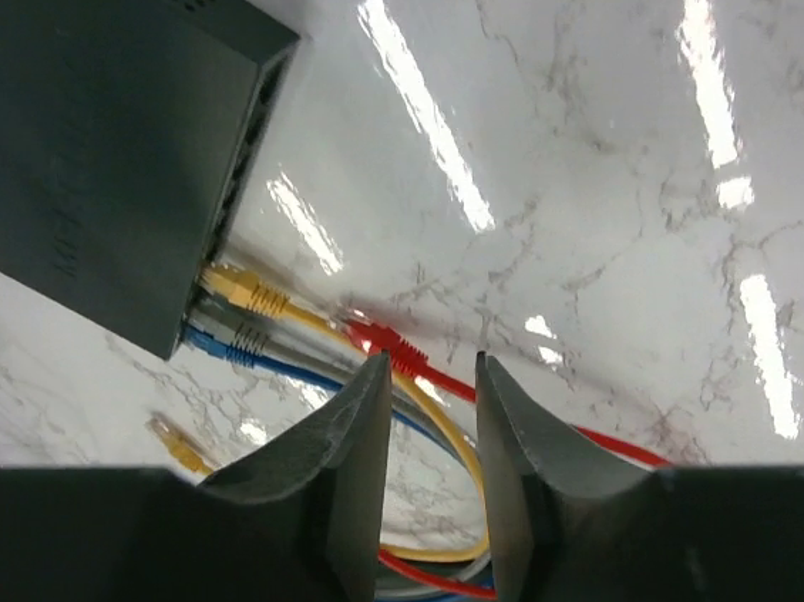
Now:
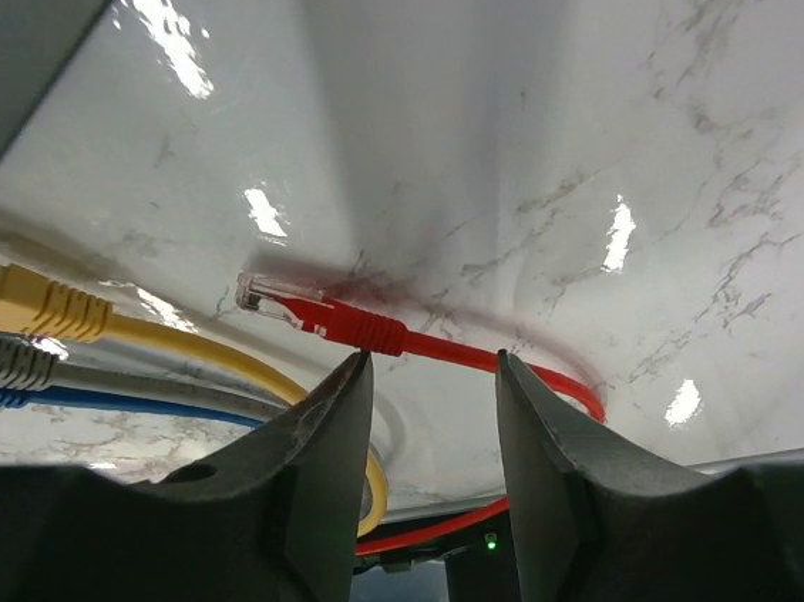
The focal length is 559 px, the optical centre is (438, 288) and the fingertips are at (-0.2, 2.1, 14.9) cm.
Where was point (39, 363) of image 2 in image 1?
[260, 337]
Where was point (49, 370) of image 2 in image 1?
[264, 342]
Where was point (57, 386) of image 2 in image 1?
[268, 356]
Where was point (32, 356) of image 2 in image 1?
[257, 332]
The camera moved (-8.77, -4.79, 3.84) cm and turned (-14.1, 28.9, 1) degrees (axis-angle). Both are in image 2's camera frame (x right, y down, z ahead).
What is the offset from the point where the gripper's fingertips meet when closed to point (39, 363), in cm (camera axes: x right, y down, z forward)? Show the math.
In image 1: (260, 337)
Lens distortion: small
With the camera's turn undone = (260, 337) rotated by (14.1, -28.9, -1) degrees = (-158, 195)
Disparity in x = -158 − 39 = -197 px
Pixels from centre = -158 − 438 = -596 px
Depth = (focal length × move right − pixels from centre × move ahead) ÷ disparity = (559 × (-8.77) − (-596) × 3.84) ÷ (-197) = (-4902.43 − (-2288.64)) ÷ (-197) = -2613.79 ÷ (-197) = 13.3 cm
Right of the camera ≈ -9.7 cm
Down from the camera ≈ 1.8 cm
From the fingertips = (right, down, depth) − fingertips = (-9.7, 1.8, 13.3) − (-0.2, 2.1, 14.9) = (-9.5, -0.3, -1.6) cm
Between the fingers? no
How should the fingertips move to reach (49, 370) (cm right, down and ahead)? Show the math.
In image 1: (264, 342)
Lens distortion: small
With the camera's turn undone = (264, 342) rotated by (14.1, -28.9, -1) degrees = (-149, 202)
Disparity in x = -149 − 49 = -198 px
Pixels from centre = -149 − 438 = -587 px
Depth = (focal length × move right − pixels from centre × move ahead) ÷ disparity = (559 × (-8.77) − (-587) × 3.84) ÷ (-198) = (-4902.43 − (-2254.08)) ÷ (-198) = -2648.35 ÷ (-198) = 13.4 cm
Right of the camera ≈ -9.5 cm
Down from the camera ≈ 2.0 cm
From the fingertips = (right, down, depth) − fingertips = (-9.5, 2.0, 13.4) − (-0.2, 2.1, 14.9) = (-9.3, -0.1, -1.5) cm
Between the fingers? no
